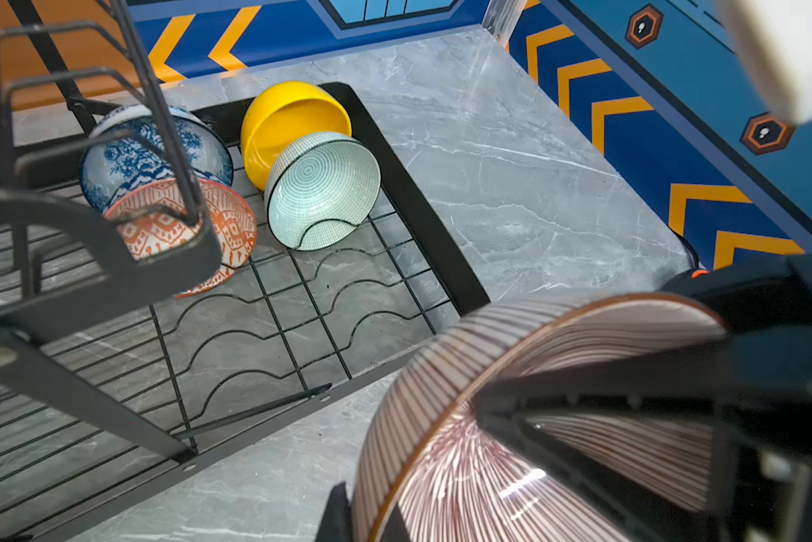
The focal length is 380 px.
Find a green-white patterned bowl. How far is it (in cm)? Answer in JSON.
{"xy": [321, 191], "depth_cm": 37.5}
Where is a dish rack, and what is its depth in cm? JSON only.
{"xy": [46, 389], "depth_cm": 10.4}
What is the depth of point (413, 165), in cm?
47.3
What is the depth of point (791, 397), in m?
0.070
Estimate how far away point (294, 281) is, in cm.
37.3
